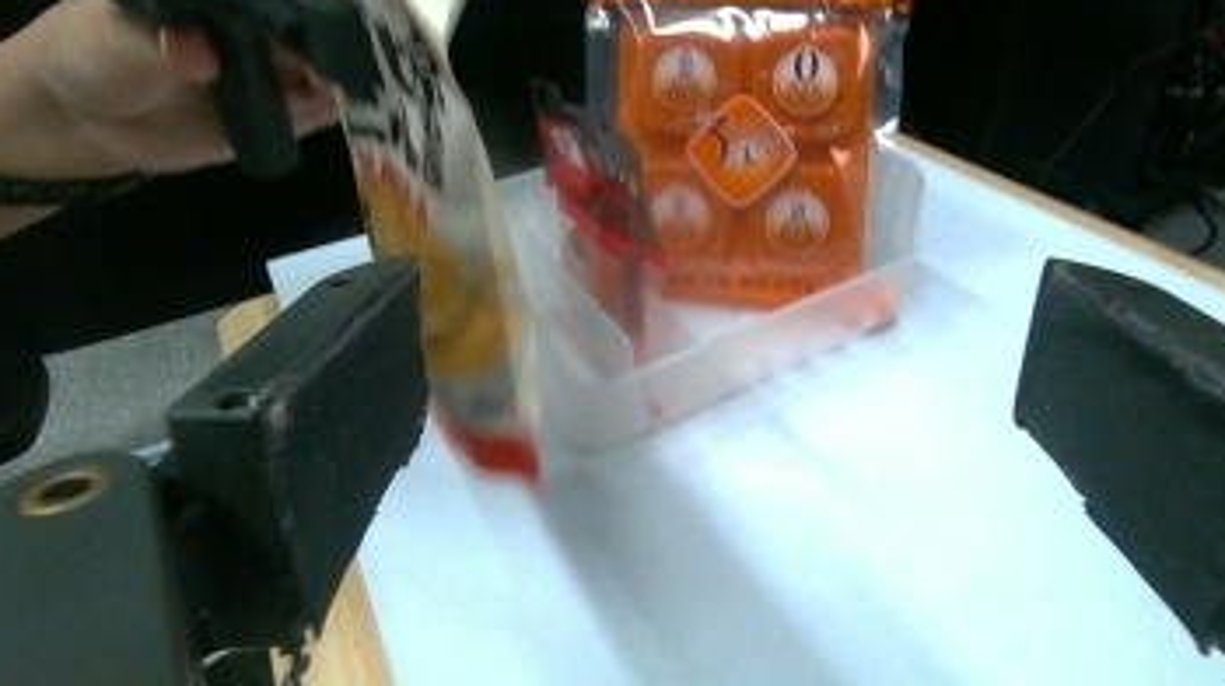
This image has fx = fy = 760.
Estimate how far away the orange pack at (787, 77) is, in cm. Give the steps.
Real size ≈ 17.7 cm
Opposite edges: (589, 77), (897, 77)
Apparent size = 897 - 589 = 308 px
Depth = focal length * real size / apparent size = 760 * 17.7 / 308 = 43.7 cm
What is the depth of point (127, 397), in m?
1.392
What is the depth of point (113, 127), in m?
0.291
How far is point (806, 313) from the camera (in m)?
0.395
